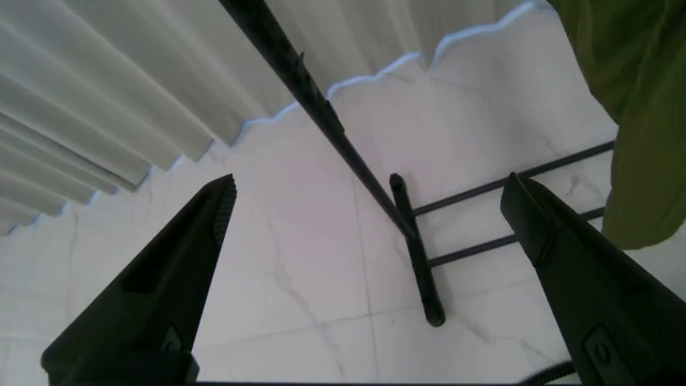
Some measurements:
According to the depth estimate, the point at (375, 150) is 1063 millimeters from the camera.
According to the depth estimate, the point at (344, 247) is 957 millimeters from the camera.
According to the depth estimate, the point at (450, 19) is 1081 millimeters from the camera.
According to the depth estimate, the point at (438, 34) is 1102 millimeters from the camera.
